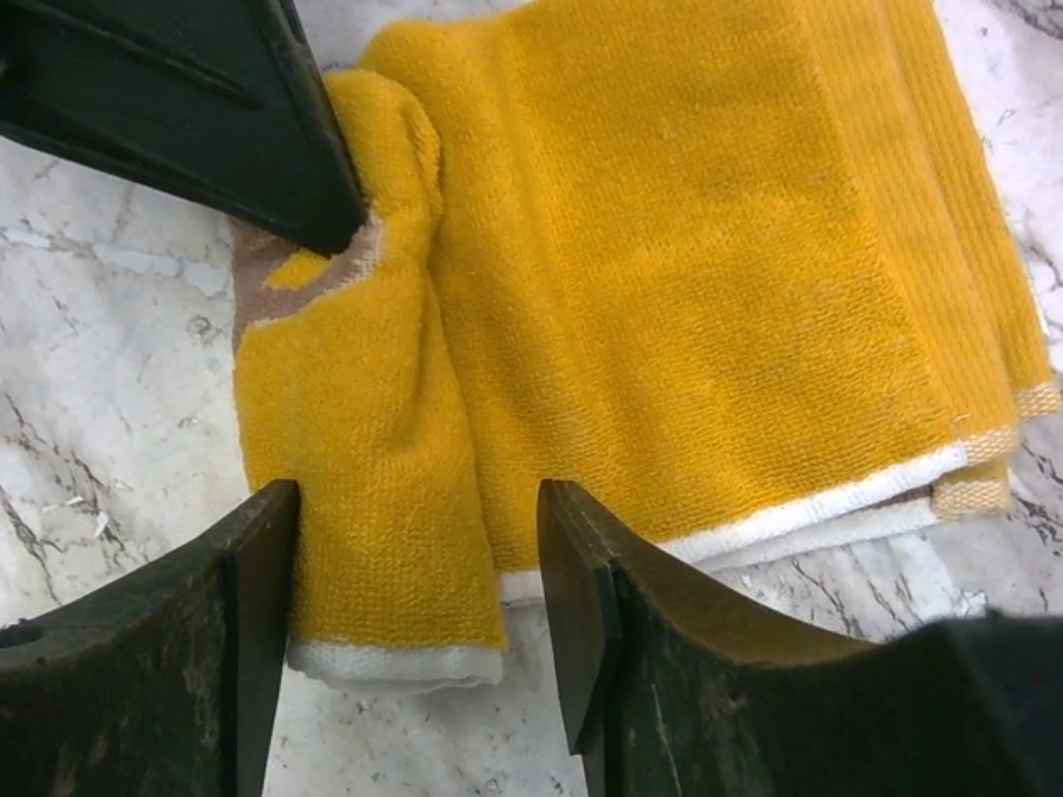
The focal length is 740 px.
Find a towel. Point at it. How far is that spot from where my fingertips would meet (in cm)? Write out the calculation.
Where the fingertips would meet: at (422, 495), depth ≈ 14.9 cm
Towel: at (672, 298), depth ≈ 16.2 cm
Forward = object depth - fingertip depth = 16.2 - 14.9 = 1.3 cm
Right of the fingertips ≈ 5.5 cm
Down from the fingertips ≈ -4.2 cm
Distance = √(forward² + right² + down²) = √(1.3² + 5.5² + (-4.2)²) = 7.0 cm
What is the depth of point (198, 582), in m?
0.090
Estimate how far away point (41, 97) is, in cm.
13.8
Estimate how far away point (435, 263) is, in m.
0.166
